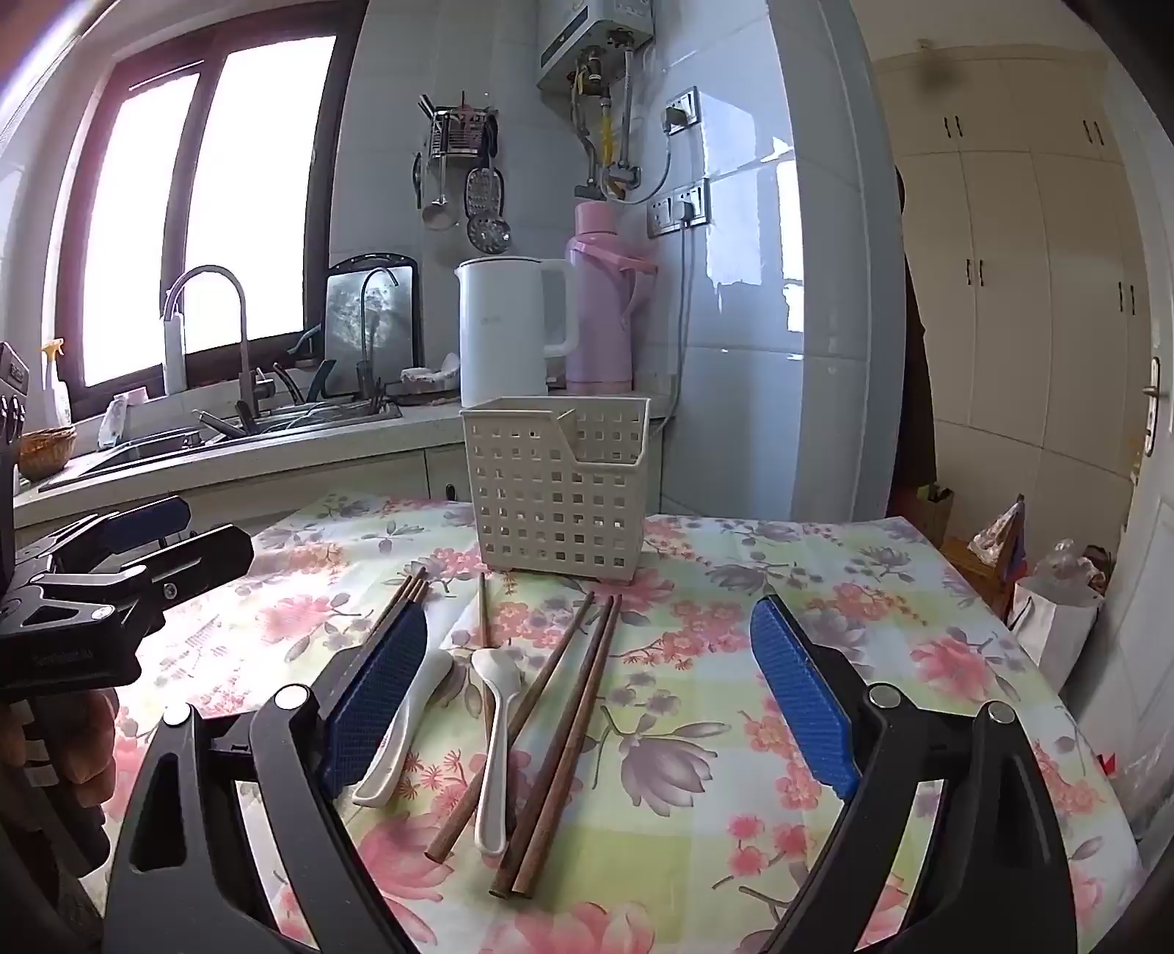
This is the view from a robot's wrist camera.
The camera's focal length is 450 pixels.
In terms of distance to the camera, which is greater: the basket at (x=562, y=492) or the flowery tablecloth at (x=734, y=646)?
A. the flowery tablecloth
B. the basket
B. the basket
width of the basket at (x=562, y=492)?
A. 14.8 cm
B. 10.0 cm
A. 14.8 cm
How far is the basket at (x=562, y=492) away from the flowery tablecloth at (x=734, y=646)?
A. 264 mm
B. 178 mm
B. 178 mm
